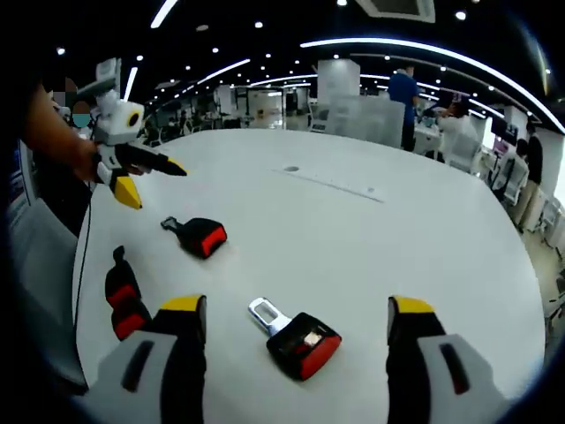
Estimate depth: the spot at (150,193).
42.1 cm
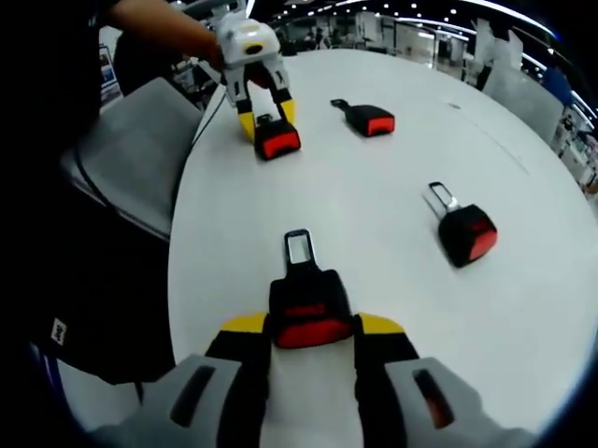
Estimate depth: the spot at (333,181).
19.8 cm
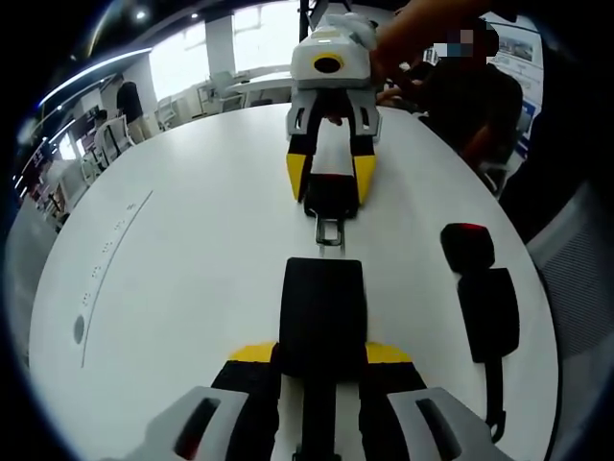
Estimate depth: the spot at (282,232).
18.5 cm
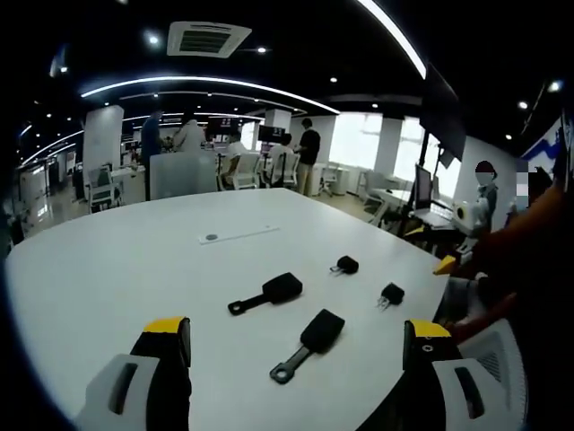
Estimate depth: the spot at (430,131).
59.8 cm
